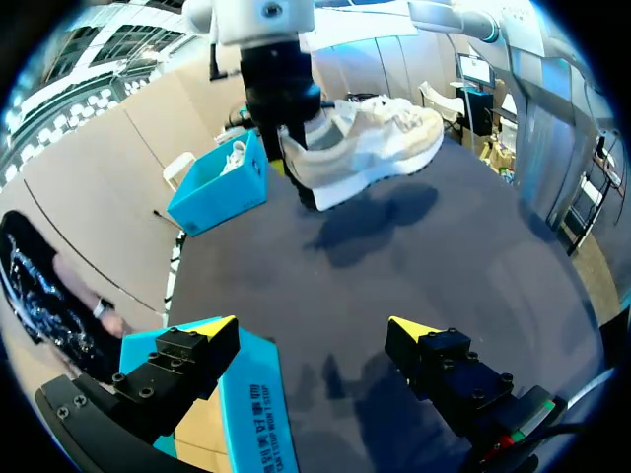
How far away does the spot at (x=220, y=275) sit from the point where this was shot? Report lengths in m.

Close to 0.472m.

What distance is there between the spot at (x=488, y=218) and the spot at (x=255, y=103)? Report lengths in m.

0.461m

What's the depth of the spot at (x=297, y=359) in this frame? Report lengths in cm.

I'd estimate 29.8cm.

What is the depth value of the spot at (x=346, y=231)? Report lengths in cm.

I'd estimate 43.1cm.

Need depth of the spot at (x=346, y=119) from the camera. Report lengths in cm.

Approximately 24.3cm.

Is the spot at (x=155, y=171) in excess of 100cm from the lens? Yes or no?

yes

